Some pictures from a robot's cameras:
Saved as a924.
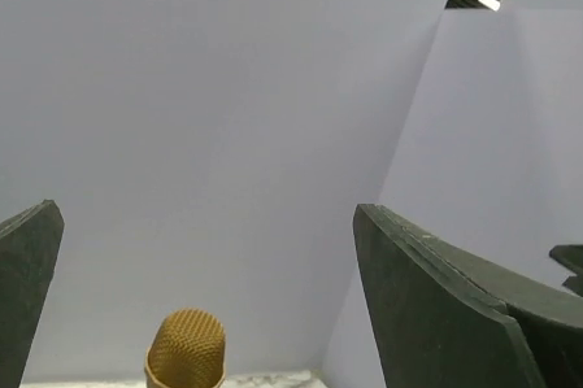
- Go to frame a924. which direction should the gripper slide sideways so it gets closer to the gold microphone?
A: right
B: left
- B
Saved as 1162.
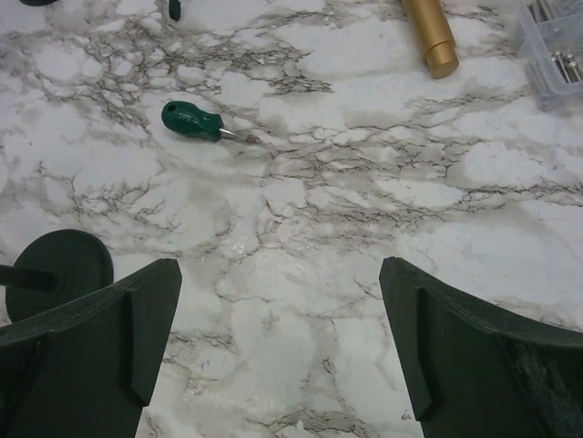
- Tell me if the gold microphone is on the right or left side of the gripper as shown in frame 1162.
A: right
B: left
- A
